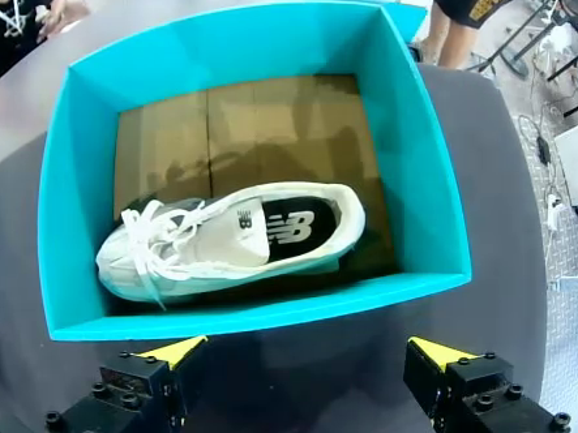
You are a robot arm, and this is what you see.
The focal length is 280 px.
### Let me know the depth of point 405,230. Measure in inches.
11.1in.

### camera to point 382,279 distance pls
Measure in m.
0.273m.

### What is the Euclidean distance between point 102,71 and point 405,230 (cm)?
40.8cm or so.

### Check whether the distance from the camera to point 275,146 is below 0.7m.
yep

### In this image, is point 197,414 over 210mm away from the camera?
yep

